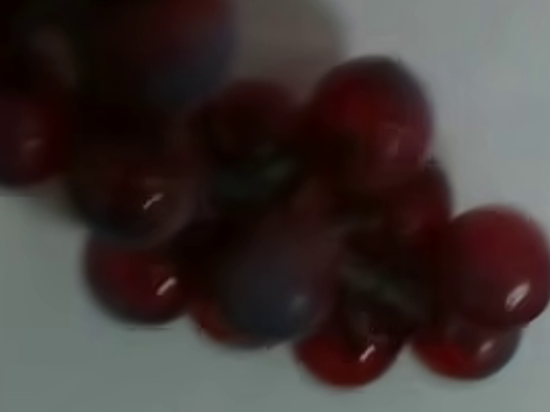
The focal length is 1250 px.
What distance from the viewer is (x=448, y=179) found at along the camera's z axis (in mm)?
181

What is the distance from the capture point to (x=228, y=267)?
16.2cm

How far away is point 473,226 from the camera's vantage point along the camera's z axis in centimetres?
17.4

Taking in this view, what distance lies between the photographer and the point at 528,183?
0.661 feet

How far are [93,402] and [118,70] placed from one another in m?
0.07

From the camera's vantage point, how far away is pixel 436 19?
0.19 meters

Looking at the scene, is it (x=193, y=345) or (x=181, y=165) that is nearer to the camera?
(x=181, y=165)

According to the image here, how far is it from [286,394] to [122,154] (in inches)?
2.76

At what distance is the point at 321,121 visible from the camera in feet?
0.55

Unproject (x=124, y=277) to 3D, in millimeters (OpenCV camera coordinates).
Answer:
(-20, 10, 166)

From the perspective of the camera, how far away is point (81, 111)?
158 millimetres

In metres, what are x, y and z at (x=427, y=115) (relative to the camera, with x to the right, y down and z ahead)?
(0.020, -0.012, 0.169)

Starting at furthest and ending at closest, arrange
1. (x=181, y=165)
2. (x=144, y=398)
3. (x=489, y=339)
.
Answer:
(x=144, y=398), (x=489, y=339), (x=181, y=165)

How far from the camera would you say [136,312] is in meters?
0.17

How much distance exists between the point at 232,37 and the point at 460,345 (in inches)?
2.37

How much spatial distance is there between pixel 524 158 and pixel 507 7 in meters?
0.02

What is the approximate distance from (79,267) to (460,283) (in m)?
0.06

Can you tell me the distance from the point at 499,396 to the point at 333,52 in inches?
2.67

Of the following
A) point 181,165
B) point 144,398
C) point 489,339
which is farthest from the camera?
point 144,398

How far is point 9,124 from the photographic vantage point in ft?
0.52

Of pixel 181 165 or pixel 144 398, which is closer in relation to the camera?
pixel 181 165

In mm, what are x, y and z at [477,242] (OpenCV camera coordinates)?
(28, 5, 173)
